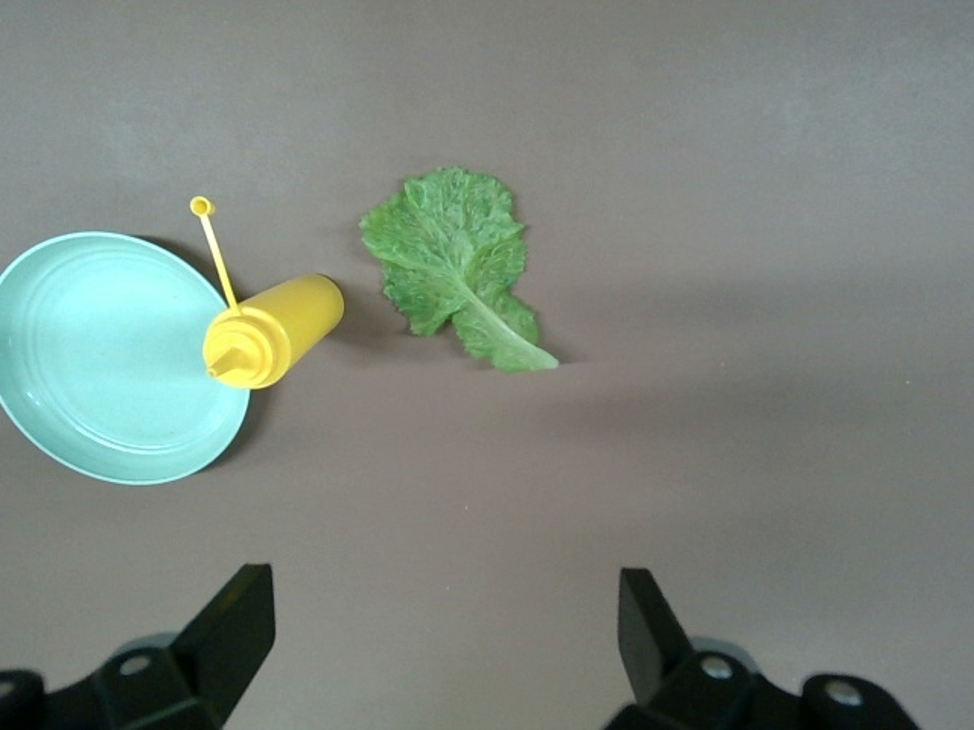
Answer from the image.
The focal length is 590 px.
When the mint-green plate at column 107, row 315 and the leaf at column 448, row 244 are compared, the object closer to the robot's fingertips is the leaf.
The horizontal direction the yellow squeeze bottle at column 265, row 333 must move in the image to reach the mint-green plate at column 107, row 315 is left.
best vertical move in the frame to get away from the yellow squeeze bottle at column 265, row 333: down
